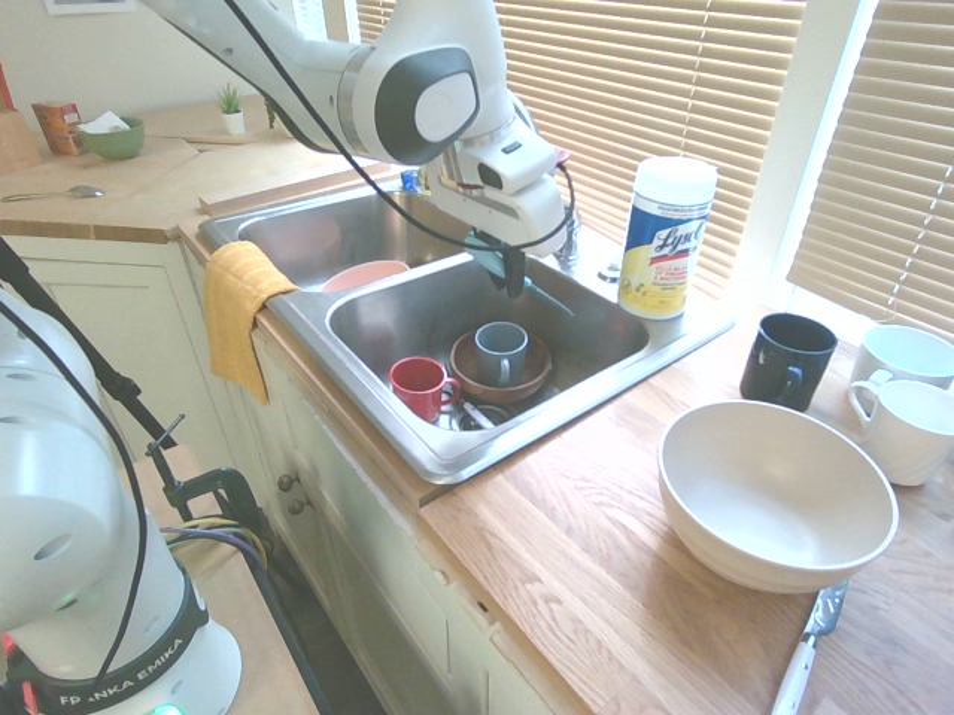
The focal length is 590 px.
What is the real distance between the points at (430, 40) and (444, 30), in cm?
1.9
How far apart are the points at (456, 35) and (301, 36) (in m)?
0.14
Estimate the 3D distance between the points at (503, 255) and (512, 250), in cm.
1.8
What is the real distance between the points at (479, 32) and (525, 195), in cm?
14.2
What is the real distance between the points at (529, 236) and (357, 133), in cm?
19.4
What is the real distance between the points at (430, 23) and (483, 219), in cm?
21.6
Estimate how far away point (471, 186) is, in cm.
60.3
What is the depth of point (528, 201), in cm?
55.4
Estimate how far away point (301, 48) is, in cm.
50.2
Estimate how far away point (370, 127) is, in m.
0.47
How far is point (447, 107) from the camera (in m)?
0.48
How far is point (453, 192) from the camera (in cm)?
66.5
